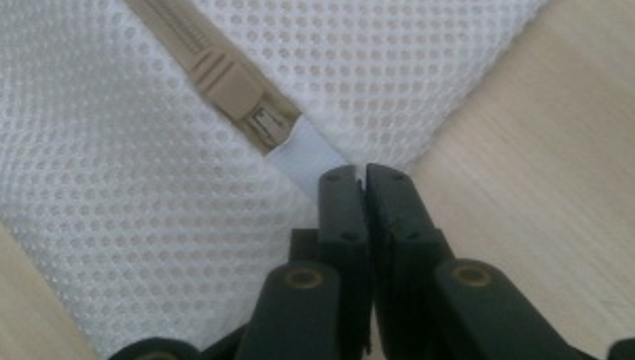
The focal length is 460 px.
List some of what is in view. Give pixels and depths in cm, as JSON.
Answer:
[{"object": "beige slider", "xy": [236, 92], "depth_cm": 10.3}]

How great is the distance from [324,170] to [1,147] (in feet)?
0.273

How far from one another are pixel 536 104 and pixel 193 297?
0.104m

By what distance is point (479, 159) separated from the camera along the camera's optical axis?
0.416ft

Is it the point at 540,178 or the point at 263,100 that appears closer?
the point at 263,100

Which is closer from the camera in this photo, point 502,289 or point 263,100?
point 502,289

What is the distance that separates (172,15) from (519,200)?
0.106 metres

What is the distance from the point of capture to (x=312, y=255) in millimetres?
79

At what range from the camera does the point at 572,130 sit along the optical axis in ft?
0.417

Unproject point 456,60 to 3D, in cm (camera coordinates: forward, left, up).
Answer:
(10.6, -3.2, 2.8)

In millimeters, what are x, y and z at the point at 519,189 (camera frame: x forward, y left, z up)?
(126, -55, -3)

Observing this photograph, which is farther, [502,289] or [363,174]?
[363,174]

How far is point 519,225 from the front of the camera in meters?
0.125

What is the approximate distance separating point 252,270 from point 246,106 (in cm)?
3.6

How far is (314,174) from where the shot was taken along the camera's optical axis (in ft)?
0.330

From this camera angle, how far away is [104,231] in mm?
104

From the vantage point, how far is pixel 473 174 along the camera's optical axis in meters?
0.127

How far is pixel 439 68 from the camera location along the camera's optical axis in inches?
4.14
